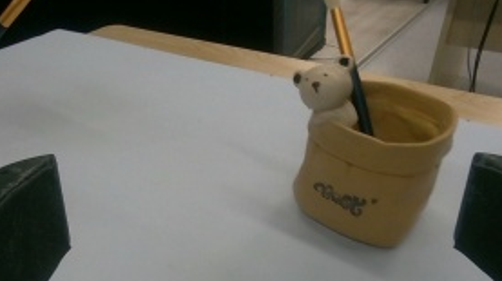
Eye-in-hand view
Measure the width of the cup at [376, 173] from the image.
74 mm
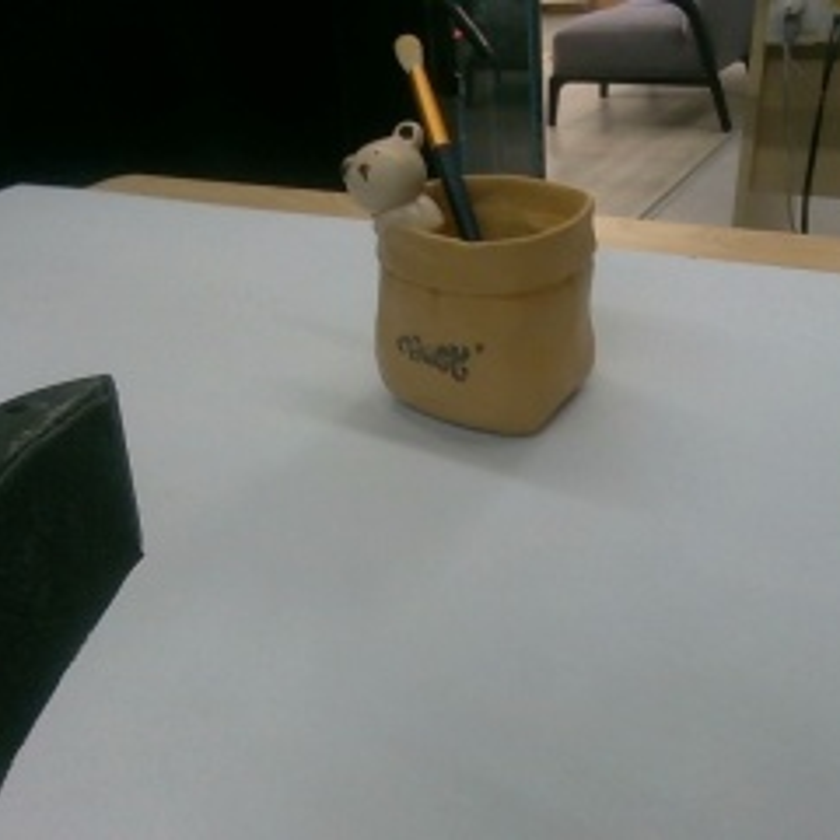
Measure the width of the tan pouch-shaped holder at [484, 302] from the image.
77 mm
